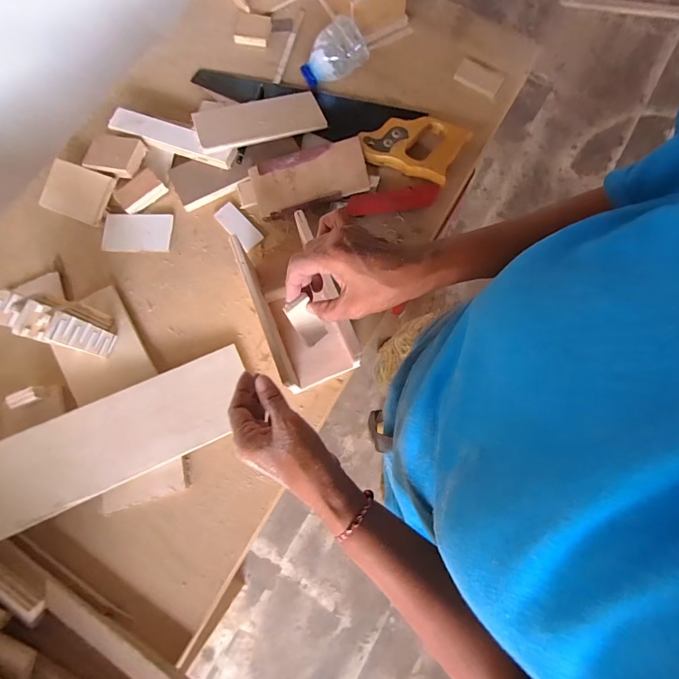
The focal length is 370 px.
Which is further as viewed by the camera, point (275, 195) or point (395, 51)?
point (395, 51)

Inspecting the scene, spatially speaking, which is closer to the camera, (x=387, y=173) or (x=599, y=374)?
(x=599, y=374)

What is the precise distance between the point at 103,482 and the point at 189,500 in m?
0.093

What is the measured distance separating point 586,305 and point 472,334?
0.073 m

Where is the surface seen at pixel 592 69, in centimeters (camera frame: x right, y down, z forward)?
(97.0, -103.7, 143.2)

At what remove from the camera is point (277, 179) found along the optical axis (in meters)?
0.490

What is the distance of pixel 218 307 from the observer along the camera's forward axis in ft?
1.575

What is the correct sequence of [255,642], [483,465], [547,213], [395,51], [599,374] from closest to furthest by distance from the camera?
[599,374] < [483,465] < [547,213] < [395,51] < [255,642]

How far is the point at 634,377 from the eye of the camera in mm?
160

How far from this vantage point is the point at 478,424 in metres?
0.231

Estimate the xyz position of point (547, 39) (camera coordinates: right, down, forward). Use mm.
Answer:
(795, -1147, 1425)

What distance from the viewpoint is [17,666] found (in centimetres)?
36.3

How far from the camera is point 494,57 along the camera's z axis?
55.0 cm

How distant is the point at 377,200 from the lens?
1.624ft

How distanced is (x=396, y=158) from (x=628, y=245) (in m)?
0.368

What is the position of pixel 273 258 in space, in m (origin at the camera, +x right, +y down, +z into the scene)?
(-0.087, -0.107, 0.493)

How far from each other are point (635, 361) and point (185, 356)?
1.465 ft

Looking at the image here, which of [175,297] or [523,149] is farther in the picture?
[523,149]

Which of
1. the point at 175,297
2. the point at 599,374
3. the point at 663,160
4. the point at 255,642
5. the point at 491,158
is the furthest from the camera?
the point at 491,158

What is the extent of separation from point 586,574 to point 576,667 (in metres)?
0.047

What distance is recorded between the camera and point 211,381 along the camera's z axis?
446 mm

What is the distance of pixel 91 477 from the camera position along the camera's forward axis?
15.95 inches

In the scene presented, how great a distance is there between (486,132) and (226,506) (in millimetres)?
595
